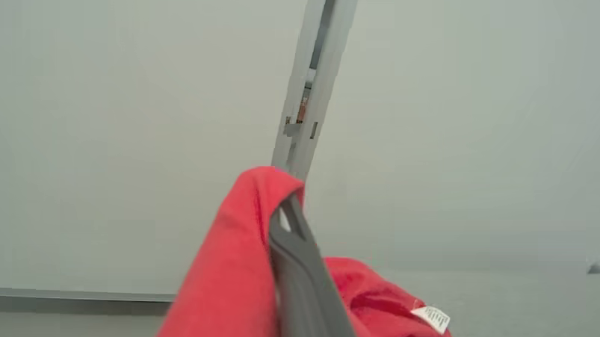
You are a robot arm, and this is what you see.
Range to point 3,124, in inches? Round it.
About 21 in.

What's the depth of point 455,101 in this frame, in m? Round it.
About 0.77 m.

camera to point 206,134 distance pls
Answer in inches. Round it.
About 26 in.

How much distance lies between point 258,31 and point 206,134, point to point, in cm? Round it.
About 20 cm.

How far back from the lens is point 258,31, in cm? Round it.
About 61 cm.

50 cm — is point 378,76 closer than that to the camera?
No.

